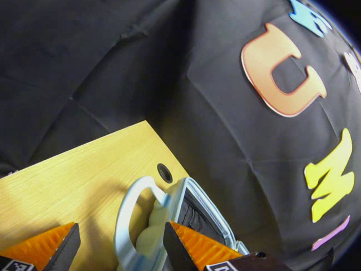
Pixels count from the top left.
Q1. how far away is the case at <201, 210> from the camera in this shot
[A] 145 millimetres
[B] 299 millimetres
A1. B

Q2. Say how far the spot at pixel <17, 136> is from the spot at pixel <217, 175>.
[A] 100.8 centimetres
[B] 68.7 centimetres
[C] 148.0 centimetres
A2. B

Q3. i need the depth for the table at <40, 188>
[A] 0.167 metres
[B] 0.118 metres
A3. B

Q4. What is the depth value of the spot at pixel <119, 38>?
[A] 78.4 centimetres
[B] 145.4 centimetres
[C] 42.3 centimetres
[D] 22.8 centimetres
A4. C

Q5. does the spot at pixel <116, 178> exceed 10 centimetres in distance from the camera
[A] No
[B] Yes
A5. B

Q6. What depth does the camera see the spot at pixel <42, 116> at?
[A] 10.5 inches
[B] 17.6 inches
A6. B

